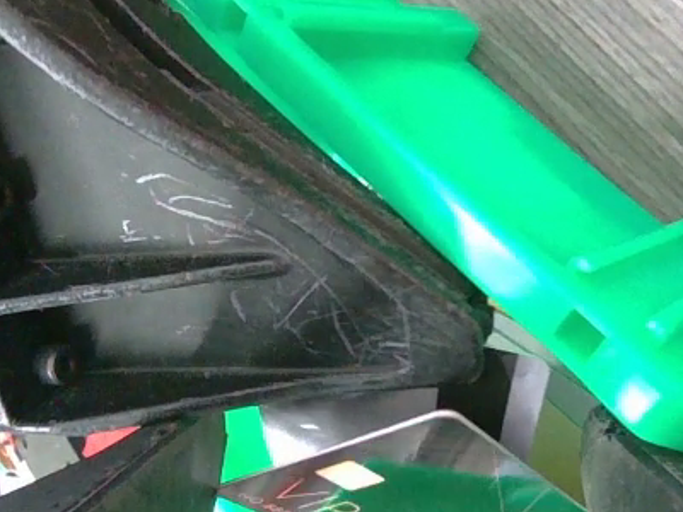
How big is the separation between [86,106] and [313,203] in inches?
1.41

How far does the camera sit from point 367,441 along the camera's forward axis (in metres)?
0.139

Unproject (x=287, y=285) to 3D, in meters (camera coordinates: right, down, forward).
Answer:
(-0.008, 0.005, 0.120)

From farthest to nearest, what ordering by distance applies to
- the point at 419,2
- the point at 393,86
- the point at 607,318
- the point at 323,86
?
the point at 419,2
the point at 393,86
the point at 323,86
the point at 607,318

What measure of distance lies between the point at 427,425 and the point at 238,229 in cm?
5.1

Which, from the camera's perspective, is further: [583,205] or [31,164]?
[583,205]

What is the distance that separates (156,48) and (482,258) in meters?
0.061

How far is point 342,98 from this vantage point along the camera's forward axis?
132mm

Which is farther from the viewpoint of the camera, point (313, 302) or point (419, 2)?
point (419, 2)

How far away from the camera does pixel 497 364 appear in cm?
13.2

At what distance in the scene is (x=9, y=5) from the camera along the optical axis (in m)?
0.101

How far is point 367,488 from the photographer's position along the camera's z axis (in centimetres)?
14.2

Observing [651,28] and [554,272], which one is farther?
[651,28]

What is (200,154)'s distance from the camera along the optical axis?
0.359 ft

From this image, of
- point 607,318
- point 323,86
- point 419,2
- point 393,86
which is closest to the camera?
point 607,318

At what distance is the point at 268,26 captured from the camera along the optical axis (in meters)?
0.141

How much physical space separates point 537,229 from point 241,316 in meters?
0.052

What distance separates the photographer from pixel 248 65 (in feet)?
0.478

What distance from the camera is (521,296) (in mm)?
113

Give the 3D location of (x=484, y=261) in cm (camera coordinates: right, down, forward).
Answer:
(2.3, 0.1, 11.6)

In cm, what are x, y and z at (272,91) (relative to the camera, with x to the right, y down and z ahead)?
(-1.2, -3.0, 14.3)

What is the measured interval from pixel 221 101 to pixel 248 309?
0.033m

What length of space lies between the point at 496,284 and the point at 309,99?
0.048 metres
